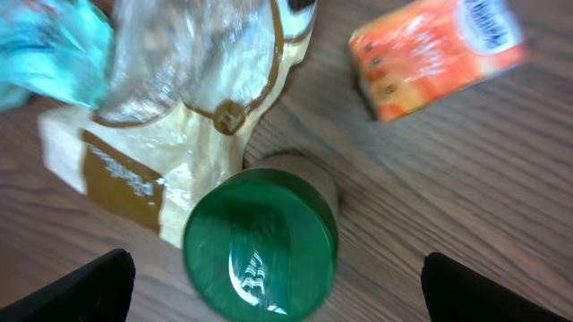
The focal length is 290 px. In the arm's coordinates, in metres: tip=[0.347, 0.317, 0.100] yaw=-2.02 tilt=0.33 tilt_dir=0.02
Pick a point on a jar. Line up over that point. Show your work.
Jar: at (260, 241)
Where the gripper would land: (288, 252)
Offset right in the picture ≈ -0.009 m
Offset up in the picture ≈ 0.003 m
Picture right, in the arm's axes = (cos(yaw), sin(yaw)) = (cos(-2.02), sin(-2.02)) = (-0.434, -0.901)
Picture up, in the arm's axes = (-sin(yaw), cos(yaw)) = (0.901, -0.434)
Move = offset right · picture right + offset up · picture up = -0.009 · (-0.434, -0.901) + 0.003 · (0.901, -0.434) = (0.007, 0.007) m
Goal = tip + move = (0.347, 0.317) + (0.007, 0.007) = (0.354, 0.324) m
Length of the move = √(0.007² + 0.007²) = 0.010 m
Already lined up (within 0.02 m)? 0.010 < 0.02, so yes
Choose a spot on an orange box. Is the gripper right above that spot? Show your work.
Orange box: at (434, 58)
Where the gripper would land: (288, 252)
Offset right in the picture ≈ 0.066 m
Offset up in the picture ≈ 0.078 m
Picture right, in the arm's axes = (cos(yaw), sin(yaw)) = (cos(-2.02), sin(-2.02)) = (-0.434, -0.901)
Picture up, in the arm's axes = (-sin(yaw), cos(yaw)) = (0.901, -0.434)
Move = offset right · picture right + offset up · picture up = 0.066 · (-0.434, -0.901) + 0.078 · (0.901, -0.434) = (0.042, -0.093) m
Goal = tip + move = (0.347, 0.317) + (0.042, -0.093) = (0.389, 0.224) m
Length of the move = √(0.042² + (-0.093)²) = 0.102 m
Lined up (within 0.02 m)? 0.102 ≥ 0.02, so no
